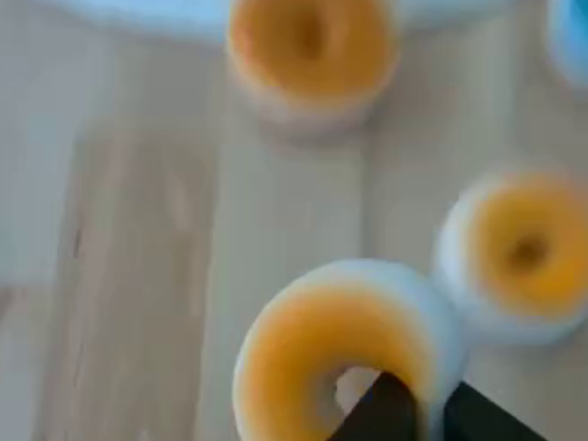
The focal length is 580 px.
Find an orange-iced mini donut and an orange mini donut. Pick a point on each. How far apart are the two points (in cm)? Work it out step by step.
Orange-iced mini donut: pixel (311, 40), depth ≈ 17.0 cm
Orange mini donut: pixel (359, 314), depth ≈ 10.6 cm
Gap across the image ≈ 8.1 cm
Depth gap = 17.0 - 10.6 = 6.4 cm
Total distance = sqrt(gap across the image^2 + depth gap^2) = sqrt(8.1^2 + 6.4^2) = 10.3 cm
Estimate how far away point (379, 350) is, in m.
0.10
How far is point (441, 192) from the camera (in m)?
0.18
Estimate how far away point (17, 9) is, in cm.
18.1
